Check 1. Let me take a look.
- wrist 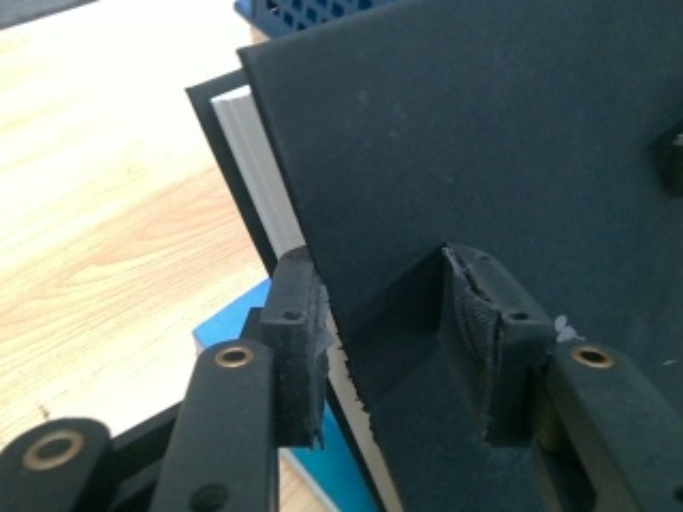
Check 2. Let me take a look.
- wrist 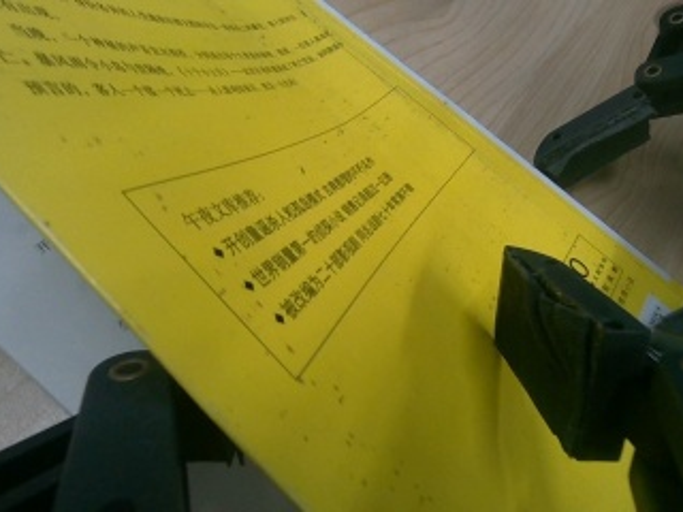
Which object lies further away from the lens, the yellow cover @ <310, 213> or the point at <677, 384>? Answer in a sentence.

The yellow cover @ <310, 213> is further.

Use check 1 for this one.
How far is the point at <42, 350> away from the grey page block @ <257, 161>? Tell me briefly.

9.0 inches

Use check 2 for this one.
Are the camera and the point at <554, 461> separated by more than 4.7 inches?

Nope.

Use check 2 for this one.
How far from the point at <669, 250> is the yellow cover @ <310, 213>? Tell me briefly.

Roughly 6.3 inches.

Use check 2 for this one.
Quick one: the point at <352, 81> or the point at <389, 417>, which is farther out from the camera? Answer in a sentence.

It would be the point at <352, 81>.

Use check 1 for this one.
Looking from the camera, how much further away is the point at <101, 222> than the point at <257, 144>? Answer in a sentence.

The gap is 8.1 inches.

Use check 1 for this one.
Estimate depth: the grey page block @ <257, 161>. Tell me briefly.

Maybe 3.5 inches.

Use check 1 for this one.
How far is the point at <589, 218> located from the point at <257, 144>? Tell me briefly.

roughly 3.6 inches

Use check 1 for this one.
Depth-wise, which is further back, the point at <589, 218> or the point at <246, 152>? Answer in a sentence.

It's the point at <589, 218>.

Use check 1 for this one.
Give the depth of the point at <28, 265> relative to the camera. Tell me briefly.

Close to 10.7 inches.

